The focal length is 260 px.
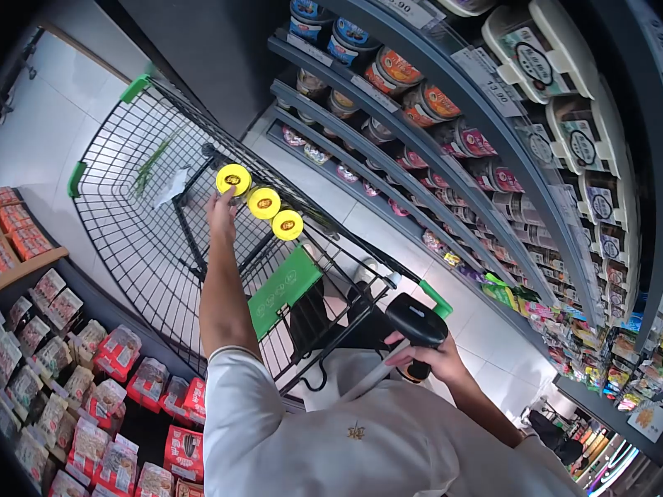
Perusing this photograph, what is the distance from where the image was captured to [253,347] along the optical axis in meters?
0.328

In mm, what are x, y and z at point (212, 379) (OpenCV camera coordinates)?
(-139, 147, 239)

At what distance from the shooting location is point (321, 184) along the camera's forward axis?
4.251ft

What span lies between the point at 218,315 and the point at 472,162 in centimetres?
55.6

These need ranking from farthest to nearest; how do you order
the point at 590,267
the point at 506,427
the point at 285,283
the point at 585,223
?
the point at 285,283, the point at 590,267, the point at 506,427, the point at 585,223

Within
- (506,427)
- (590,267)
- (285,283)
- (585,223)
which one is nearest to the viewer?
(585,223)

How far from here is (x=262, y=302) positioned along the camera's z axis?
65.4 cm

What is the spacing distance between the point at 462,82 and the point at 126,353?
5.068 feet

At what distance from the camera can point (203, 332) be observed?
325 mm

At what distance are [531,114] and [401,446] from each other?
16.55 inches

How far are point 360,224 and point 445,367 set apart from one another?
3.446 feet

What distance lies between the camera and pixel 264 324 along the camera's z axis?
1.982 ft

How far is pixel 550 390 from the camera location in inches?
108.91

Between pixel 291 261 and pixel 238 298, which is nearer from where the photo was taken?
pixel 238 298

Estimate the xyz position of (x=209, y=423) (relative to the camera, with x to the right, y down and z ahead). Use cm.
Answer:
(-13.2, 17.9, 19.6)

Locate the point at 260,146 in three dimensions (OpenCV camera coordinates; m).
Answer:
(-0.360, -0.512, 1.169)

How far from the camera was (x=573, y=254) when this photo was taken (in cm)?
33.2

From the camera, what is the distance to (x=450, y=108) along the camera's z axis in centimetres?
32.2

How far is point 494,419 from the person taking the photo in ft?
0.964

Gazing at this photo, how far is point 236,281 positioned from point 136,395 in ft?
3.453

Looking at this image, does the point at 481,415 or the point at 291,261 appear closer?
the point at 481,415

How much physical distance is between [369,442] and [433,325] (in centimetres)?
19.7

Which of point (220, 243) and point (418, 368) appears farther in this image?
point (220, 243)
